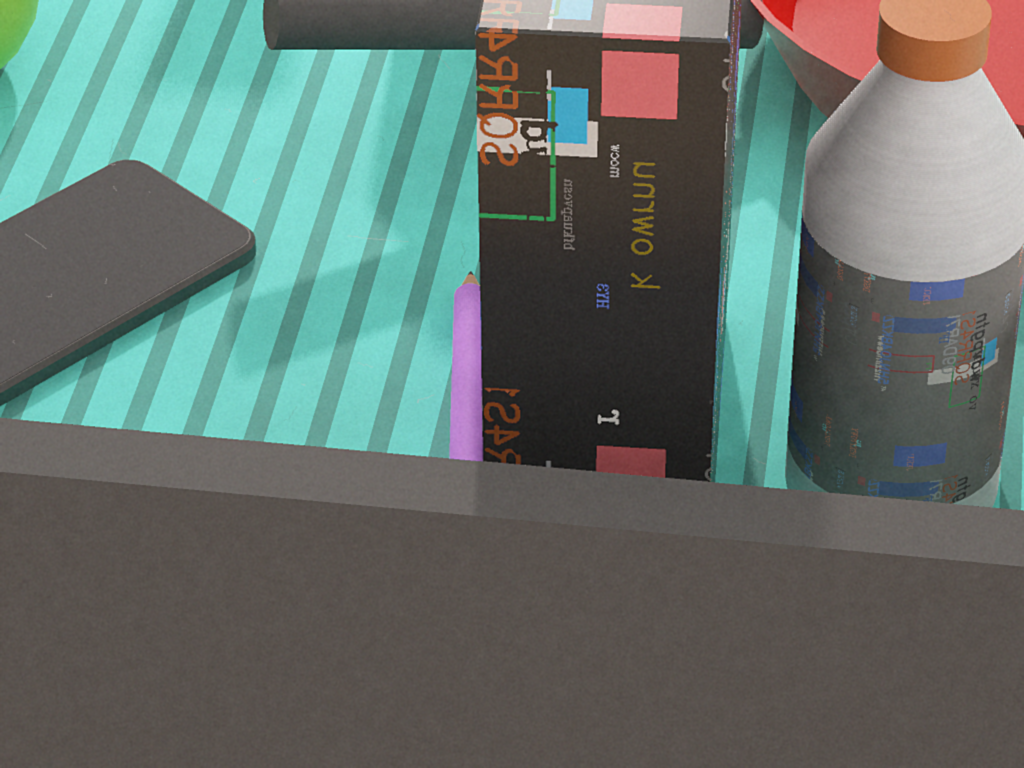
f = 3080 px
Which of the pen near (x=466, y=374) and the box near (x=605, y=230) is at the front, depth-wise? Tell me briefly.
I'd say the box.
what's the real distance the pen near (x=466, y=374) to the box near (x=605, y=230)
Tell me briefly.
Straight line: 20.1 centimetres.
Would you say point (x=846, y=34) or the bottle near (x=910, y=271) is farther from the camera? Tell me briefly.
Point (x=846, y=34), by depth.
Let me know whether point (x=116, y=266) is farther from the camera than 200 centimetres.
No
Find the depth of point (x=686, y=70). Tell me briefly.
Roughly 72.7 centimetres.
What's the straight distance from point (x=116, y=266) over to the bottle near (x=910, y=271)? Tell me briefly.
I get 28.7 centimetres.
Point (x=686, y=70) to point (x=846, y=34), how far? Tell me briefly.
39.6 centimetres or so.
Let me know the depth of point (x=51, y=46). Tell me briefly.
111.7 centimetres, roughly.
